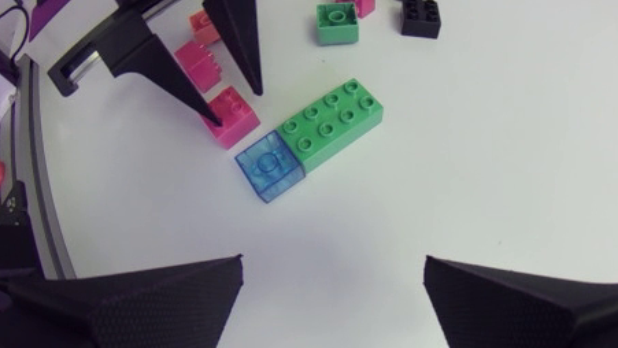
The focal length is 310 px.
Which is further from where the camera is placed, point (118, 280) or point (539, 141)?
point (539, 141)

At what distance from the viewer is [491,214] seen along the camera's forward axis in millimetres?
177

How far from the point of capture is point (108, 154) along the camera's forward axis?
0.777 ft

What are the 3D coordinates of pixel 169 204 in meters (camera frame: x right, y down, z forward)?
(-0.102, 0.021, 0.210)

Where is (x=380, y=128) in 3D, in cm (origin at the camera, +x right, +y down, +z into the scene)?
(4.8, -3.2, 20.8)

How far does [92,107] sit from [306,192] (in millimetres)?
248

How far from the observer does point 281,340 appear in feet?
0.554

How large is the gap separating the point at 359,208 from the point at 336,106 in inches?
2.62

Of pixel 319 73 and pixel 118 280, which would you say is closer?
pixel 118 280

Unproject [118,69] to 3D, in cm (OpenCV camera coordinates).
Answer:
(-9.9, -5.4, 13.2)

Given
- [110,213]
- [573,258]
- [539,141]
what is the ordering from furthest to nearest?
[110,213] > [539,141] > [573,258]

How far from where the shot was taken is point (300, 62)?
238 millimetres

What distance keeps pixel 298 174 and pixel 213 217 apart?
0.066 meters

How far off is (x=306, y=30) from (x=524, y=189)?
0.214 m

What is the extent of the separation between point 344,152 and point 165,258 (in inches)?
5.69

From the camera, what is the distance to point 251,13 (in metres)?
0.163

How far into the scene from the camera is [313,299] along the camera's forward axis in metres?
0.176

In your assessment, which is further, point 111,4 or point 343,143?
point 111,4

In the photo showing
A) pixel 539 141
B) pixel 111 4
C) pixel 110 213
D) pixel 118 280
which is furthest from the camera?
pixel 111 4

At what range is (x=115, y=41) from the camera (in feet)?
0.417

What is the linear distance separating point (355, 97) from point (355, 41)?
6.8 centimetres

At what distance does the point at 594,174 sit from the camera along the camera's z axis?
0.561ft

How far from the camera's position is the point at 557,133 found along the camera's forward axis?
0.187m
